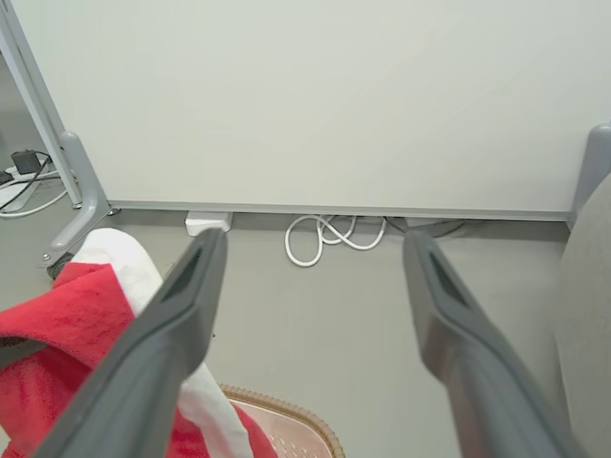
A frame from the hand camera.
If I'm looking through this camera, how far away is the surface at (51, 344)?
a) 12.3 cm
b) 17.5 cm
b

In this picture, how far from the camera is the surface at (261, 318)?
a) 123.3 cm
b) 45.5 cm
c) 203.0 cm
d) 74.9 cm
d

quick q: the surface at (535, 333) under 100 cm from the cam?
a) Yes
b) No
a

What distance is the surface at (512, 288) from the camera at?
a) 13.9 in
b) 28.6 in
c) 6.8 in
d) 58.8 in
b

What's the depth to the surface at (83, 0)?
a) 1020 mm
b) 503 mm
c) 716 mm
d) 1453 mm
c

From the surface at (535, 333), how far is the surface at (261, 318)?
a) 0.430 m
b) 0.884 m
a

